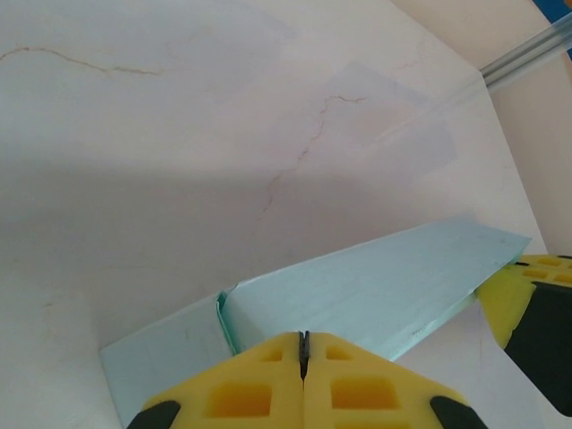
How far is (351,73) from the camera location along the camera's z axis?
40.7 cm

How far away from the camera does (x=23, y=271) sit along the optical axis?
0.17m

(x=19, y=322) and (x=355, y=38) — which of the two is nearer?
(x=19, y=322)

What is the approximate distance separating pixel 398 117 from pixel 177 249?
0.32m

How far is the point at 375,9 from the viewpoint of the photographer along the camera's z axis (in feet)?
1.68

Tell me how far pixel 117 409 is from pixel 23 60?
171 mm

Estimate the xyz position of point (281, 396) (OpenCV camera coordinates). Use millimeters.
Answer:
(-1, 30, 66)

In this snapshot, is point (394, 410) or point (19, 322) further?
point (19, 322)

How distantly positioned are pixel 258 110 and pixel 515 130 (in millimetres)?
642

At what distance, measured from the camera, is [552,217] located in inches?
26.77

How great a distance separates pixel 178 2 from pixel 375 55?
0.26 metres

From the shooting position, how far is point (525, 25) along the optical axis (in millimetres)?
667

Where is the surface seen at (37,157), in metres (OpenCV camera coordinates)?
(-0.115, -0.026, 0.187)

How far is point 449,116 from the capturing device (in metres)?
0.55

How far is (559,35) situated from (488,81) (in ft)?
0.43

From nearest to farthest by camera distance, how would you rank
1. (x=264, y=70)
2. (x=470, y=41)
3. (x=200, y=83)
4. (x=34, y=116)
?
(x=34, y=116)
(x=200, y=83)
(x=264, y=70)
(x=470, y=41)

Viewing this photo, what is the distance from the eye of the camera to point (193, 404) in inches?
2.52

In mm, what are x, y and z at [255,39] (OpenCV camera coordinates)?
(-25, -143, 325)

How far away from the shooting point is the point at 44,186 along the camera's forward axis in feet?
0.61

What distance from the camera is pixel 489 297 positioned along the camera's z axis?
0.19 metres

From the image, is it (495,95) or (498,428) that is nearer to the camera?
(498,428)

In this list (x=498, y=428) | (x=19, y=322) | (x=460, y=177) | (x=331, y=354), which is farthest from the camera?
(x=460, y=177)

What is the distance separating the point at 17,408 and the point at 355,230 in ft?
0.78
